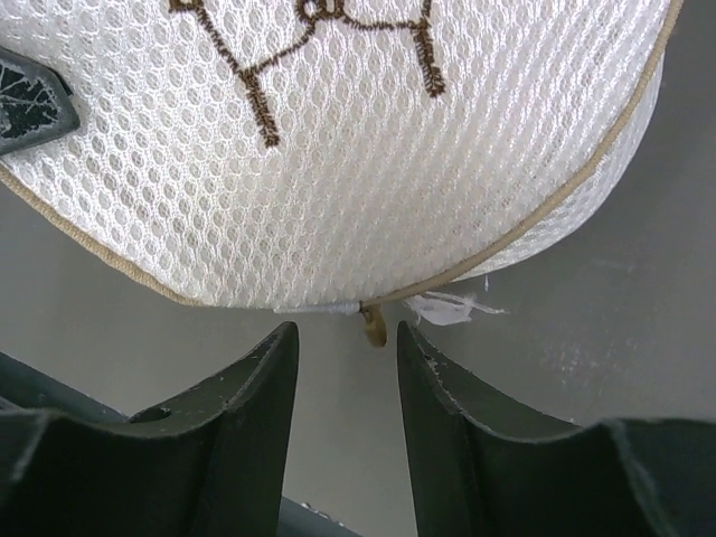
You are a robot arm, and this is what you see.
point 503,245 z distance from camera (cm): 11.4
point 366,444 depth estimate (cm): 19.0
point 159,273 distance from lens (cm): 11.4
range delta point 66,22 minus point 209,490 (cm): 3.7
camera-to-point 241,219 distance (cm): 11.1
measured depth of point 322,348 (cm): 19.5
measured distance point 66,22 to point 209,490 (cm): 9.9
